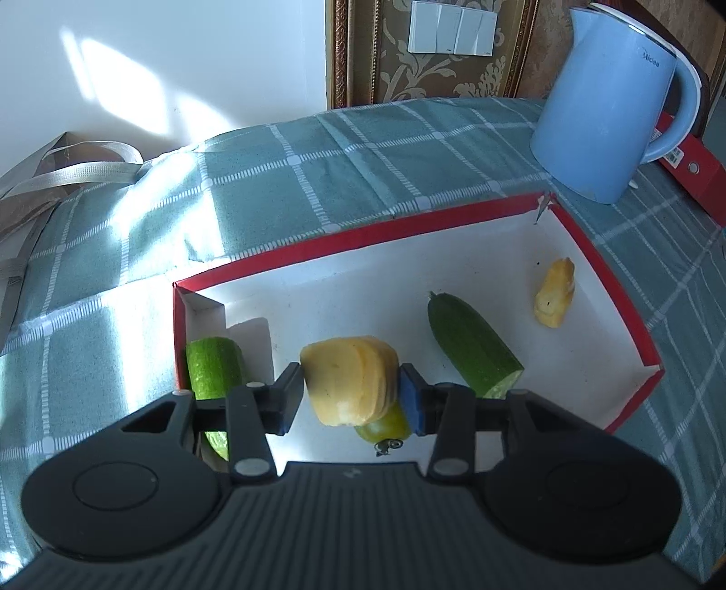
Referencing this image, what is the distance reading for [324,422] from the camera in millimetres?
136

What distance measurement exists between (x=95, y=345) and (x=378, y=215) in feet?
0.841

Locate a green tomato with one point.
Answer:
(386, 425)

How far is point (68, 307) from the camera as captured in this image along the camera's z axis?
21.4 centimetres

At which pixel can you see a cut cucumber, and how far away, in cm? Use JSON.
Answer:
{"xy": [472, 352], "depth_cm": 18.4}

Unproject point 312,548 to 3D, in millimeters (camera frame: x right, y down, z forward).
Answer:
(-6, 40, 40)

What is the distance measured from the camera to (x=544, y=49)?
0.484 meters

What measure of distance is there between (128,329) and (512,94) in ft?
2.392

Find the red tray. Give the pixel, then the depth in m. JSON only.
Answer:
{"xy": [354, 238], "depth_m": 0.230}

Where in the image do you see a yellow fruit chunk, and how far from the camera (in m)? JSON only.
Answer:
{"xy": [350, 379], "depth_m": 0.134}

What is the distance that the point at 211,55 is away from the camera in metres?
0.382

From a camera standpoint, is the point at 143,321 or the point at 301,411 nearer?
the point at 301,411

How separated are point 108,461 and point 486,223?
0.923 feet

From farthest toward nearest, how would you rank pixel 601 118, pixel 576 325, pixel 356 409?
pixel 601 118
pixel 576 325
pixel 356 409

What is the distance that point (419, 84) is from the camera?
18.72 inches

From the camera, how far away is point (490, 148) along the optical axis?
1.156ft

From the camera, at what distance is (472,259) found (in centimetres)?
25.3

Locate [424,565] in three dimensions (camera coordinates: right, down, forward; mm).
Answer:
(11, 42, 37)

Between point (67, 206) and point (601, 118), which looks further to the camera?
point (67, 206)

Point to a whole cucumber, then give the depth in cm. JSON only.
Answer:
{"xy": [211, 370], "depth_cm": 16.8}

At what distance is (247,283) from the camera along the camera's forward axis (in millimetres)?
225

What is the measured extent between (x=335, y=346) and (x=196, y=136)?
511 millimetres
